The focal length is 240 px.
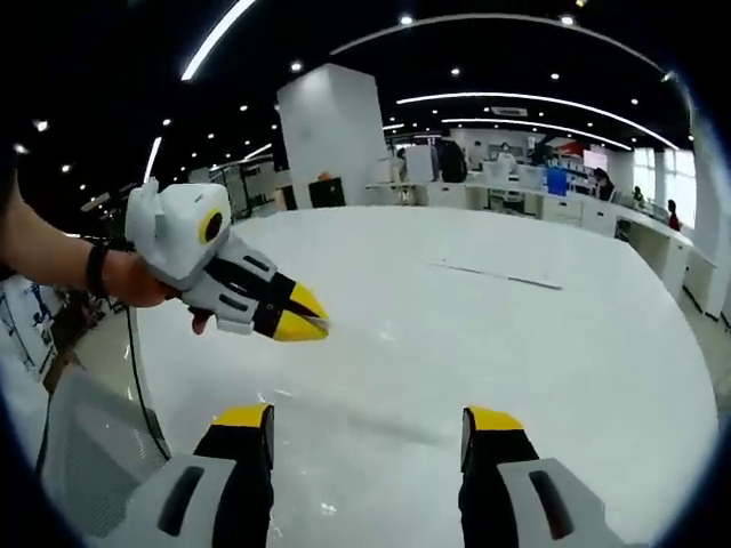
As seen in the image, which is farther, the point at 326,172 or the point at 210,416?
the point at 326,172

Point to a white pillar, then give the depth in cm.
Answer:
[329,137], 227.0 cm

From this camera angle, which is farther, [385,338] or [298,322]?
[385,338]

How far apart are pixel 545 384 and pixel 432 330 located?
173 millimetres

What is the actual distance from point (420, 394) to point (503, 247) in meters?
0.489

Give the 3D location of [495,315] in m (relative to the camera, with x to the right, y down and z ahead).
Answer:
(0.196, 0.038, 0.331)

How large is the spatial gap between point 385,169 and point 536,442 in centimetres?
258.5

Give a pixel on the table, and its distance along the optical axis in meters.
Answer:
[548,354], 0.241 meters

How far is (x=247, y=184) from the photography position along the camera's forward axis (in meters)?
4.584

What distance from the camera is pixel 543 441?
0.494 ft

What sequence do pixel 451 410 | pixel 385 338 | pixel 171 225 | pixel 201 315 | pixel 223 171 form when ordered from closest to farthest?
pixel 171 225, pixel 201 315, pixel 451 410, pixel 385 338, pixel 223 171

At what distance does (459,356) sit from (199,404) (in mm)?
341

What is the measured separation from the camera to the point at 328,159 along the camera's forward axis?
7.816ft

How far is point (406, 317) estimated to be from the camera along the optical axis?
0.359m

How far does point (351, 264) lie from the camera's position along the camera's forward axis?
565 mm

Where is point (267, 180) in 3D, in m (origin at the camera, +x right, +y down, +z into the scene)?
(-2.207, -2.467, 4.682)

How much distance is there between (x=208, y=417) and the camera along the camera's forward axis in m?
0.217

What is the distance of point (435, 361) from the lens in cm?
27.5

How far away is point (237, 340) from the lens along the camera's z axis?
1.148ft
